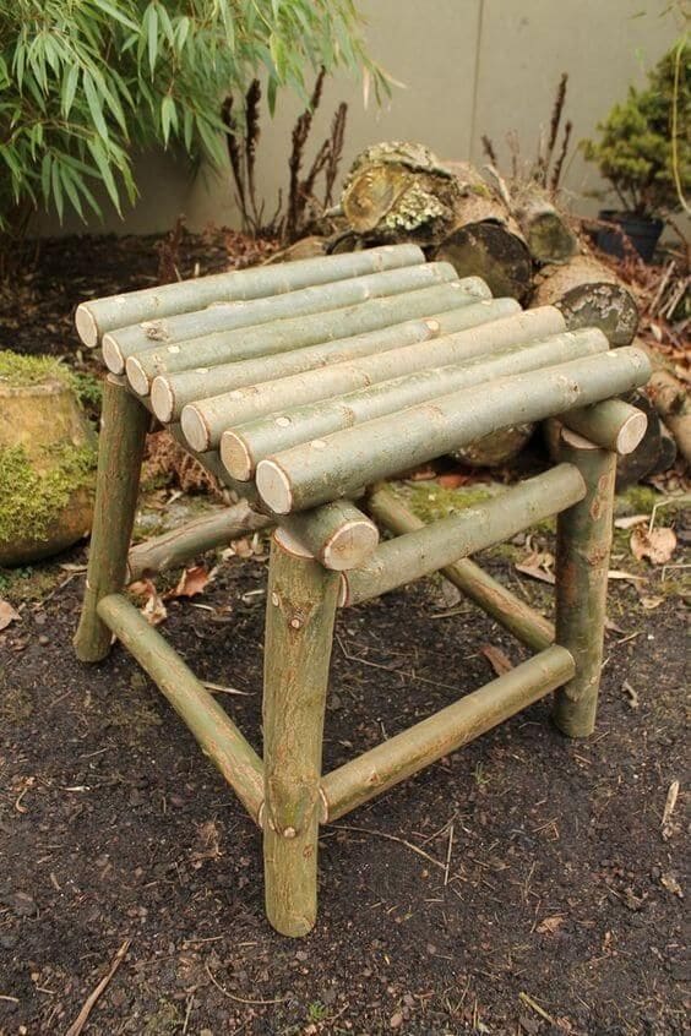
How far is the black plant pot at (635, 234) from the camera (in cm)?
408.6
